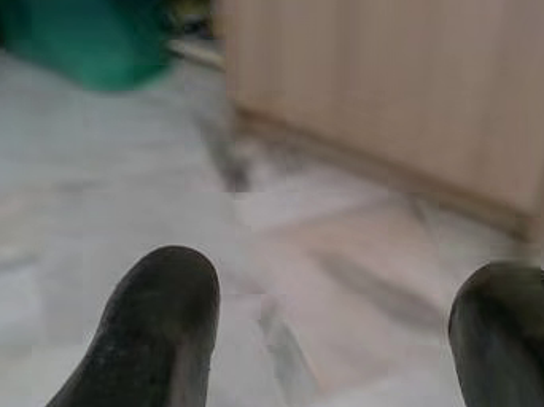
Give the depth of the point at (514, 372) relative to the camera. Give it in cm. ~7.8cm
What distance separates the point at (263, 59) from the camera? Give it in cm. ~105.6cm
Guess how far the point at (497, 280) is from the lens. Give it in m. ~0.096m
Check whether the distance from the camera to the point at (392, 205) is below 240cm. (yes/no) yes
